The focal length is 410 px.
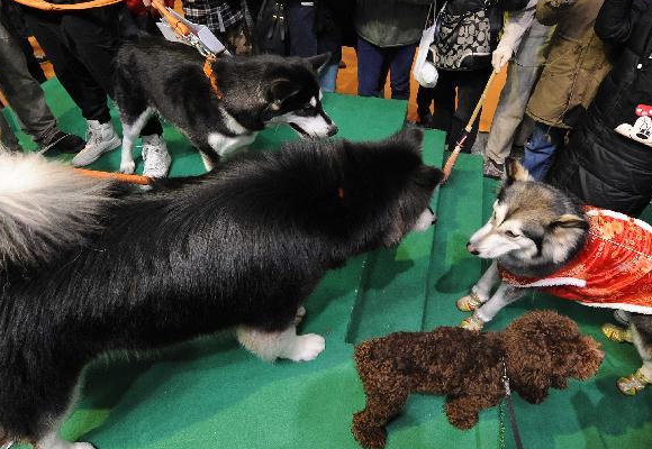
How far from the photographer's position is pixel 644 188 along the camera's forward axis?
91.3 inches

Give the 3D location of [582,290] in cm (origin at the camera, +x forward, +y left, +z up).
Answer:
(202, -135, -34)

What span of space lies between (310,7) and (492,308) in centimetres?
262

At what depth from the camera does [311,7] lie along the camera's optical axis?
3152 mm

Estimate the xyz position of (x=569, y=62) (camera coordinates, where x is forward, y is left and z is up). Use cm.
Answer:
(255, -167, 111)

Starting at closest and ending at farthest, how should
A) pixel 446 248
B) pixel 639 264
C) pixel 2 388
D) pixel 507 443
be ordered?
pixel 2 388 → pixel 639 264 → pixel 507 443 → pixel 446 248

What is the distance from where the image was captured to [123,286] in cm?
146

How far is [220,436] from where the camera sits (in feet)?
6.10

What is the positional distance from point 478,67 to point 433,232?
4.42 ft

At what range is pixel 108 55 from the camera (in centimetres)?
269

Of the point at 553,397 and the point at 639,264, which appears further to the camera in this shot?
the point at 553,397

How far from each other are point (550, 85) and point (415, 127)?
148cm

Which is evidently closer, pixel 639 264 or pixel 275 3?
pixel 639 264

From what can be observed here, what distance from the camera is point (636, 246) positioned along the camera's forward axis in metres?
1.82

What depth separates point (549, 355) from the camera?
4.62 feet

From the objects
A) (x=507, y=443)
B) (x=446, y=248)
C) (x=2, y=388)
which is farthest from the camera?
(x=446, y=248)

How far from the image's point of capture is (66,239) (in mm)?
1454

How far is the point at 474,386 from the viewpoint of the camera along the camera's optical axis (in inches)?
58.6

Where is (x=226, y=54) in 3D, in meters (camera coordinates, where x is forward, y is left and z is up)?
(2.40, 0.57, 1.02)

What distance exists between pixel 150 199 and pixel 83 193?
21 centimetres

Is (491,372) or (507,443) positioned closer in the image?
(491,372)

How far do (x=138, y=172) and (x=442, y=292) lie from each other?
7.59 feet

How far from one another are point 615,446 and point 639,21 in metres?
2.31
